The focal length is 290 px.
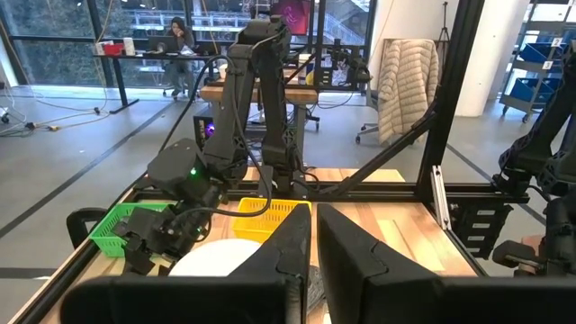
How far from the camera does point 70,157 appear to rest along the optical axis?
9.076 feet

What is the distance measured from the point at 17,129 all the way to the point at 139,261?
13.614 ft

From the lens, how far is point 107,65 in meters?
4.266

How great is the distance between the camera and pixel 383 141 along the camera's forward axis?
307.7 cm

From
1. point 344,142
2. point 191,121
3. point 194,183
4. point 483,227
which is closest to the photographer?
point 194,183

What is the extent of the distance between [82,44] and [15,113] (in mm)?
1295

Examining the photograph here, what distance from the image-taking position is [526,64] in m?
3.791

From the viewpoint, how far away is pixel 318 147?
3201 millimetres

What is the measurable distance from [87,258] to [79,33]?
488.3cm

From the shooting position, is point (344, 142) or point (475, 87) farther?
point (475, 87)

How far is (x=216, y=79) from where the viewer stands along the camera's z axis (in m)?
2.173

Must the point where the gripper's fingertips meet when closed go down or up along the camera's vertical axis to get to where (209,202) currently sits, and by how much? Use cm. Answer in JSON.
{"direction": "down", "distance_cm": 3.9}

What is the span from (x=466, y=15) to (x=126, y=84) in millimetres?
4778

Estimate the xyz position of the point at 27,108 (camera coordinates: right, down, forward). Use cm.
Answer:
(-357.6, -76.8, 392.7)

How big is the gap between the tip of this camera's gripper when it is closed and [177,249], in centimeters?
35.1

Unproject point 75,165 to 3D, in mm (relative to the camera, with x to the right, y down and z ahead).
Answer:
(-1964, 3, 2638)

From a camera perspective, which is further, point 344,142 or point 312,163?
point 344,142

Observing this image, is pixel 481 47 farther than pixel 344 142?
Yes

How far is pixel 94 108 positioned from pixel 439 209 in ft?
15.261

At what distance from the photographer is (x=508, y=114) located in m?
4.497

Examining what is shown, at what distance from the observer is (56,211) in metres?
2.034

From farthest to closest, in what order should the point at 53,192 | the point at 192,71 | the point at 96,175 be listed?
the point at 192,71, the point at 96,175, the point at 53,192

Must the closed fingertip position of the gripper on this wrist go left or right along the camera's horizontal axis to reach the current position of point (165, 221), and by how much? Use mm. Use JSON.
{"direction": "left", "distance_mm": 180}

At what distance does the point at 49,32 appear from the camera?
4.122 m

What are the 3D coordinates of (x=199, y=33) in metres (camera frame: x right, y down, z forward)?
(-1.226, -1.776, 3.926)

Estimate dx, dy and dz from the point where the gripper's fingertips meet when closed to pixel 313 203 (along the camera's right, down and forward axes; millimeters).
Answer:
(50, 80, 629)

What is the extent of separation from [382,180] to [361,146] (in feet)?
8.107
